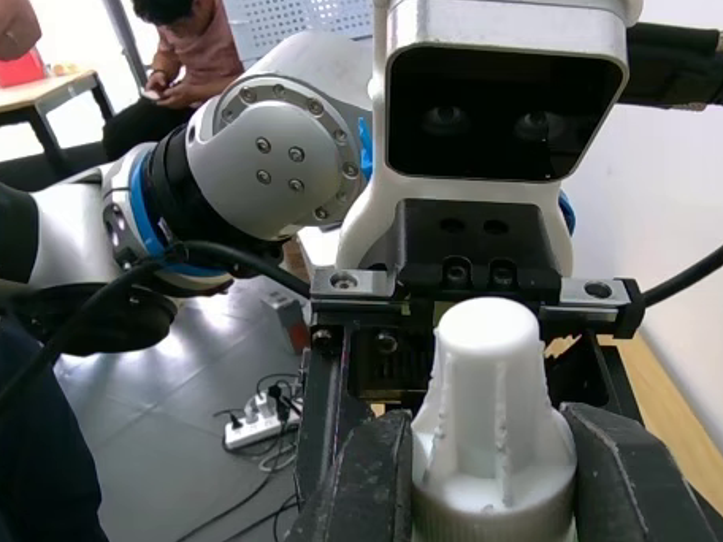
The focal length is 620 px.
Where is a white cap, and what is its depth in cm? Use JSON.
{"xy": [493, 447], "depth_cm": 8.4}
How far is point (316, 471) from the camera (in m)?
0.119
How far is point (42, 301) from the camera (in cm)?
25.4
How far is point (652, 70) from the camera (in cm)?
12.0
